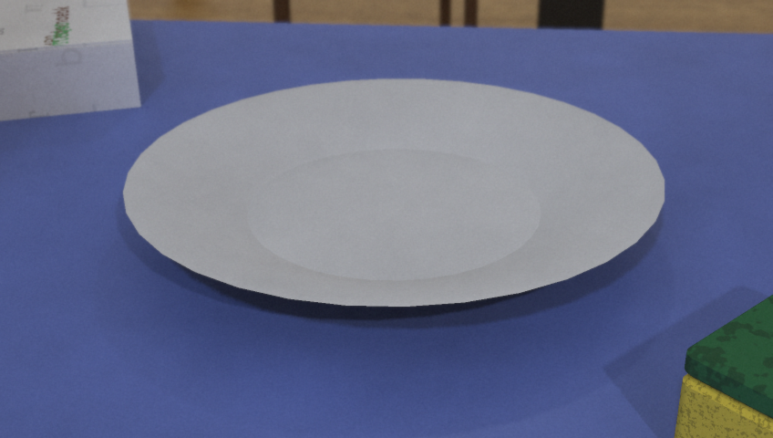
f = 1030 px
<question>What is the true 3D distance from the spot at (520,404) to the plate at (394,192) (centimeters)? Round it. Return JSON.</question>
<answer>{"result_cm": 11}</answer>
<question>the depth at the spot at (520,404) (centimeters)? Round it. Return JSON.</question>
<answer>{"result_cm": 24}</answer>
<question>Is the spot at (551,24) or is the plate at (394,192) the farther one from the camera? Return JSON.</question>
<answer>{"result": "spot at (551,24)"}</answer>
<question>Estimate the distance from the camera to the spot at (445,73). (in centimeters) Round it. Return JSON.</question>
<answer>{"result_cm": 45}</answer>
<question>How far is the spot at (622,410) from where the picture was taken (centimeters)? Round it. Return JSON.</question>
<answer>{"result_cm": 24}</answer>
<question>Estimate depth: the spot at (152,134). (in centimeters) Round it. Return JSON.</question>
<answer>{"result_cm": 39}</answer>
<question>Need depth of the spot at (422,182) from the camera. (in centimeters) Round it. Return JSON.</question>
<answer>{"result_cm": 34}</answer>
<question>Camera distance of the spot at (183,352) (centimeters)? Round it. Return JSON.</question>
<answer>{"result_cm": 26}</answer>
